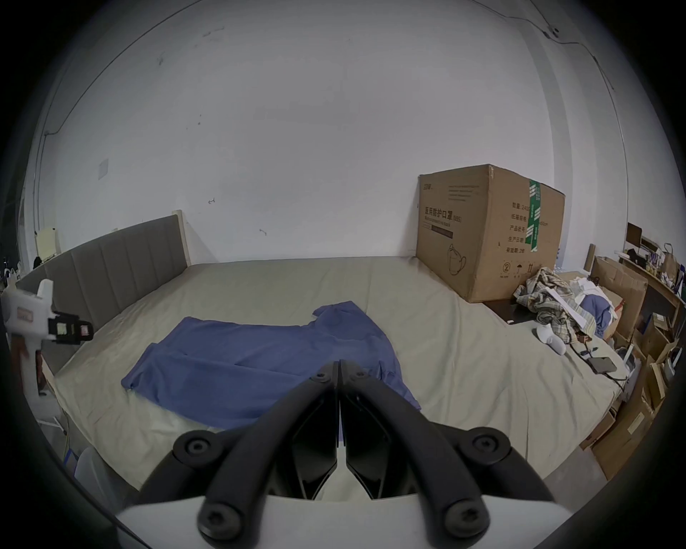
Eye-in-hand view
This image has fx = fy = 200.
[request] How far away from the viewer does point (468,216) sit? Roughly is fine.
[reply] about 0.64 metres
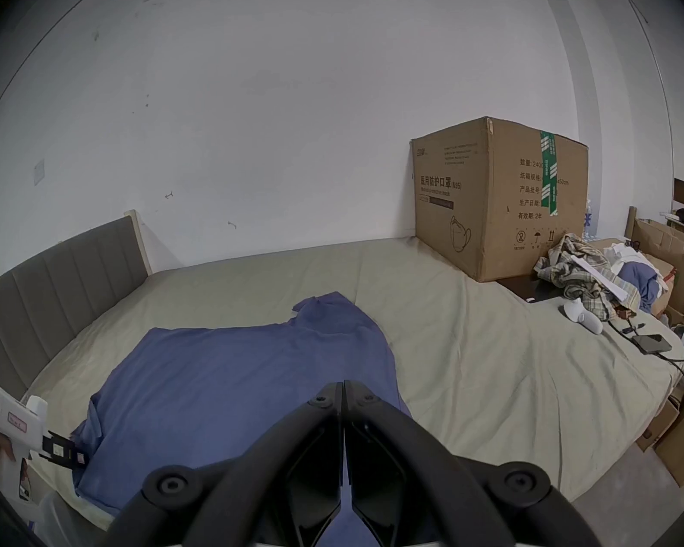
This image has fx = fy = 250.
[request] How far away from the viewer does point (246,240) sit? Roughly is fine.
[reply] about 1.18 metres
